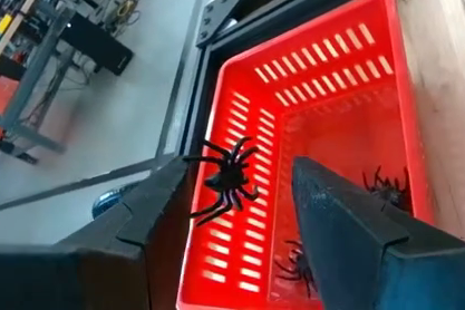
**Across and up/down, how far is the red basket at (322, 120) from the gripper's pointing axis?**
0.06 m right and 0.03 m down

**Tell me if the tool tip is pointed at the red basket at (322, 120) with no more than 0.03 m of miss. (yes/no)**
No

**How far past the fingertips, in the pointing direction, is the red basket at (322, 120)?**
About 0.12 m

